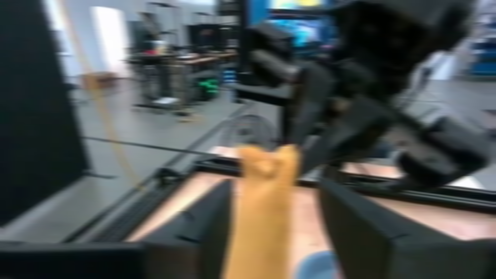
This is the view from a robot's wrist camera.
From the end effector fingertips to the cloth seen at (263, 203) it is 43 millimetres.
